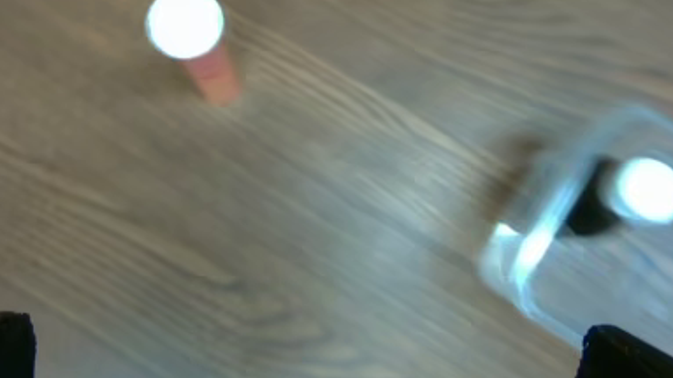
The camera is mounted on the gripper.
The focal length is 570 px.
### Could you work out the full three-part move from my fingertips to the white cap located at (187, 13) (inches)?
2.2 inches left, 0.3 inches up, 7.9 inches forward

